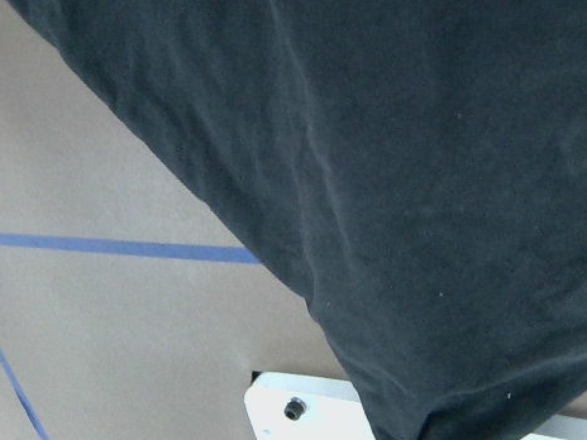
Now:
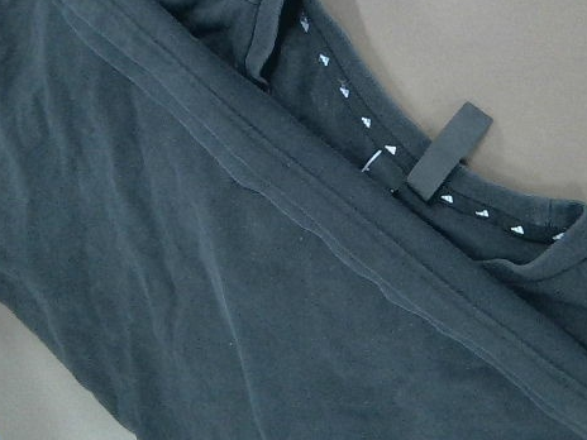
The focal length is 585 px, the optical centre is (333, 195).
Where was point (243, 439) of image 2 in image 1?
[229, 30]
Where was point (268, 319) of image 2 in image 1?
out of view
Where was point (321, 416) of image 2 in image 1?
out of view
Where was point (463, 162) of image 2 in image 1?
out of view
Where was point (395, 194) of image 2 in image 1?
out of view
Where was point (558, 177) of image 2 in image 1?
out of view
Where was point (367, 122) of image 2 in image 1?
out of view
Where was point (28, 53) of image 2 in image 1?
out of view
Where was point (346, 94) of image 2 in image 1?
out of view
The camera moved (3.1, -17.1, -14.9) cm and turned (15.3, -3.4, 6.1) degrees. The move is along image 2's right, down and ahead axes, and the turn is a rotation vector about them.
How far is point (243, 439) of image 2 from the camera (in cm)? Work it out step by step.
Same point in image 1: (229, 30)
Lens distortion: small
Corrected for the turn = (229, 30) rotated by (-15.3, 3.4, -6.1) degrees = (260, 200)
Disparity in y = 200 − 439 = -239 px
Pixels from centre = 200 − 195 = 5 px
Depth = (focal length × move down − pixels from centre × move ahead) / disparity = (585 × (-17.1) − 5 × (-14.9)) / (-239) = (-10003.5 − (-74.5)) / (-239) = -9929 / (-239) = 41.5 cm
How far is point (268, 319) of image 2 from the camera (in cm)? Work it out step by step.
Same point in image 1: out of view, so can't triangulate
Depth by eye ≈ 37.5 cm
